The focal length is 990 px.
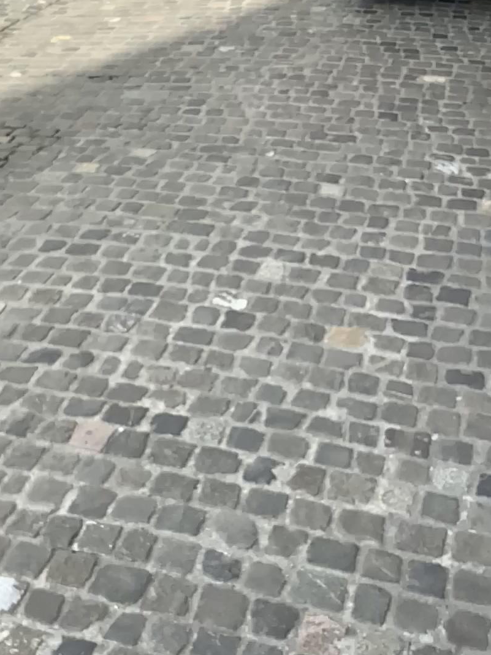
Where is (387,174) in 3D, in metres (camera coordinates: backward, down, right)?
(-3.83, -0.58, 0.54)

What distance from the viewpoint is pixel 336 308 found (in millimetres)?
2962

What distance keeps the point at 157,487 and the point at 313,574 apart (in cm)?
43

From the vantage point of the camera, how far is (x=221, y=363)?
8.82 feet

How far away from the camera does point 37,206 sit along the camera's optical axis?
3.57 m

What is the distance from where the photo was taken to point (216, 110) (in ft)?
14.5

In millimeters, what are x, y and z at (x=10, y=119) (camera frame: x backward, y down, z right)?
(-4436, -936, -1060)

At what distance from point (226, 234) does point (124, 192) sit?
0.51 meters

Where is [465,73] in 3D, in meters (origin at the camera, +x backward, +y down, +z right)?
(-4.92, -1.24, 1.07)

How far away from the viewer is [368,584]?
78.8 inches

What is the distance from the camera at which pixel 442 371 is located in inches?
105

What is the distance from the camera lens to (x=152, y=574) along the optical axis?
2003mm

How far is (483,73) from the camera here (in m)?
4.92

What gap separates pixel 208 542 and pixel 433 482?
554mm

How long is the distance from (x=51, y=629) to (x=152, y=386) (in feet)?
2.78

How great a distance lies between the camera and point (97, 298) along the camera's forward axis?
9.78ft
